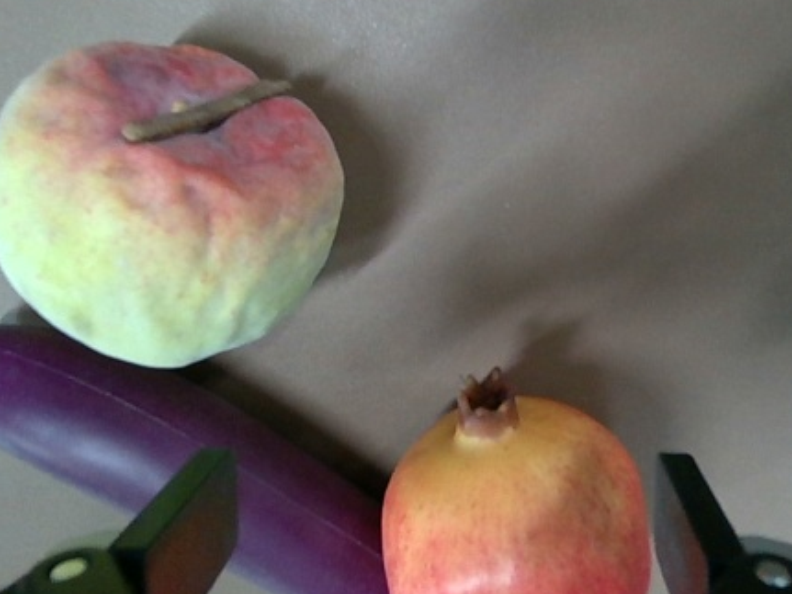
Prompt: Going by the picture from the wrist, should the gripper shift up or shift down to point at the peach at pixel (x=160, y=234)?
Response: To point straight at the peach at pixel (x=160, y=234), the robot's hand shifts in its camera picture up.

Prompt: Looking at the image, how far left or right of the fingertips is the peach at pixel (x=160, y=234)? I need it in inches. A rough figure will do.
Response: Measured left/right from the fingertips, the peach at pixel (x=160, y=234) sits 2 in to the left.

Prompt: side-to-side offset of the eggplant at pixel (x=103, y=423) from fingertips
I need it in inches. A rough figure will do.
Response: The lateral move that lines the hand up with the eggplant at pixel (x=103, y=423) is 4 in to the left.

